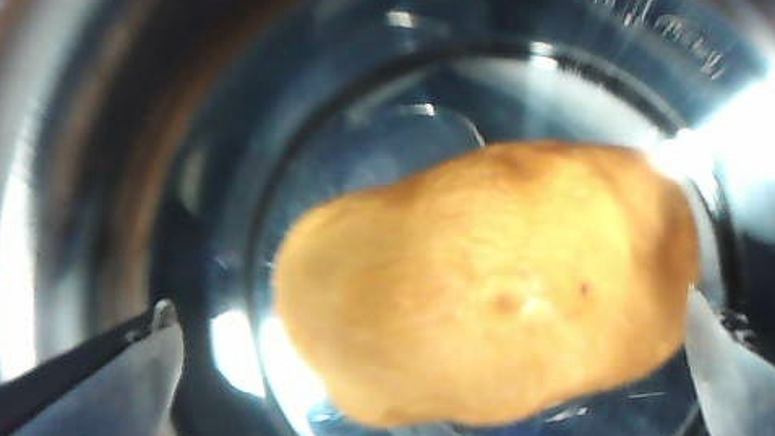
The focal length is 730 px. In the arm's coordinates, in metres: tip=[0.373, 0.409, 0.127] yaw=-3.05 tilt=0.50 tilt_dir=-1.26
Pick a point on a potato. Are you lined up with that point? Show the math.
Potato: at (490, 281)
Going straight down, the gripper lands at: (443, 320)
Error right in the image ≈ 0.010 m
Error up in the image ≈ 0.007 m
Image right, in the arm's axes = (cos(yaw), sin(yaw)) = (cos(-3.05), sin(-3.05)) = (-0.996, -0.091)
Image up, in the arm's axes = (-sin(yaw), cos(yaw)) = (0.091, -0.996)
Move = error right × image right + error up × image up = 0.010 × (-0.996, -0.091) + 0.007 × (0.091, -0.996) = (-0.009, -0.008) m
Goal = tip + move = (0.373, 0.409) + (-0.009, -0.008) = (0.364, 0.401) m
Length of the move = √((-0.009)² + (-0.008)²) = 0.012 m
Lined up (within 0.02 m)? 0.012 < 0.02, so yes
